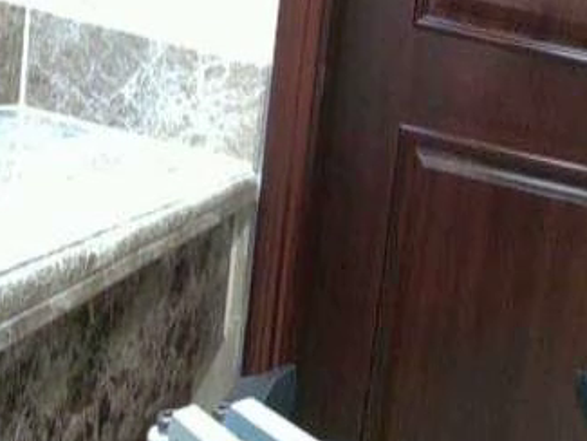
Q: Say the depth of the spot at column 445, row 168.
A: roughly 945 mm
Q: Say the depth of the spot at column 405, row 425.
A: roughly 1006 mm
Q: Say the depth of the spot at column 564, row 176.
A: roughly 894 mm
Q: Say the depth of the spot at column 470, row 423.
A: roughly 977 mm
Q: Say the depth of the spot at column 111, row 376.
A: roughly 598 mm
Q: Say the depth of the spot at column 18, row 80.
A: roughly 948 mm
